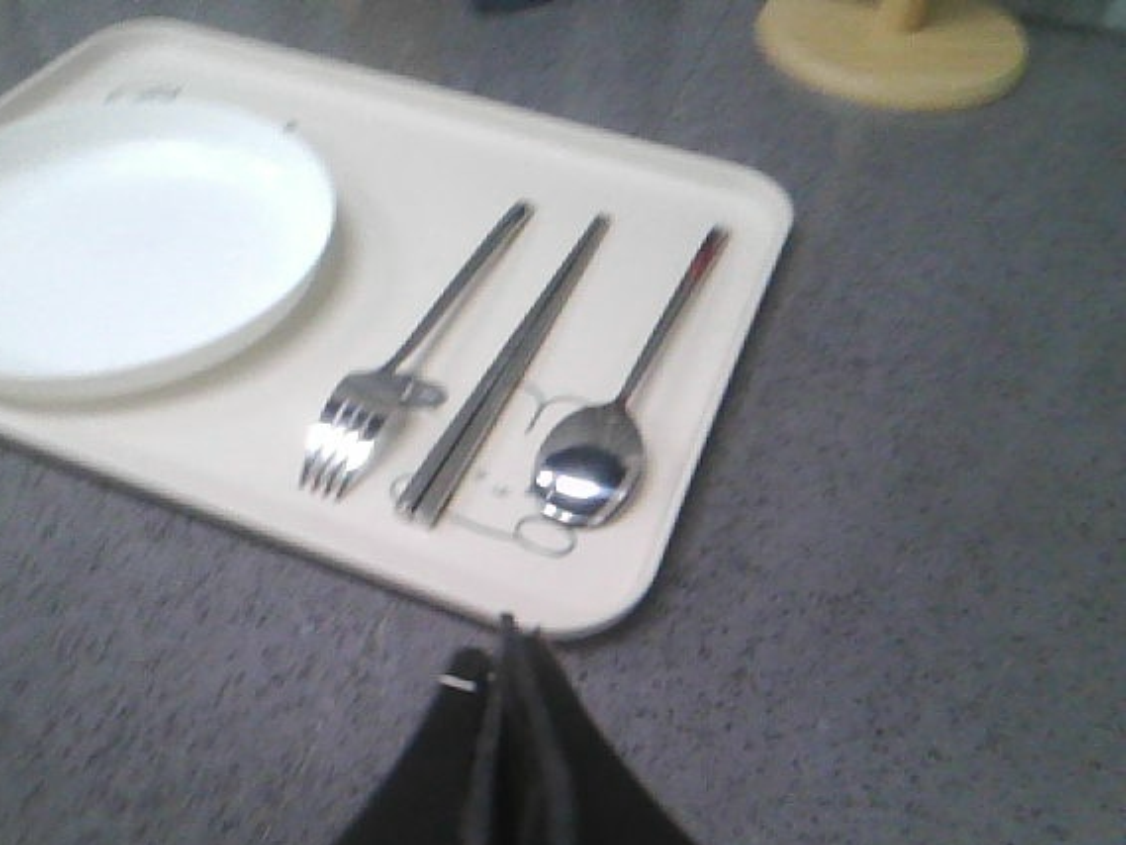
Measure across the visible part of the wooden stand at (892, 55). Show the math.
Physical span ≈ 14.1 cm
Edge pixels: (766, 55), (1026, 55)
Span in the image = 1026 − 766 = 260 px
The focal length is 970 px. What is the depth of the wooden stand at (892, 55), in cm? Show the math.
Distance = focal length × physical span ÷ span in the image = 970 × 14.1 ÷ 260 = 52.6 cm
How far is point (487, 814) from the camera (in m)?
0.079
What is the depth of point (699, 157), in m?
0.462
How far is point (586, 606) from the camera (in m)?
0.308
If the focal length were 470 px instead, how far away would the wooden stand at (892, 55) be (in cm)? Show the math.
Distance = focal length × physical span ÷ span in the image = 470 × 14.1 ÷ 260 = 25.5 cm
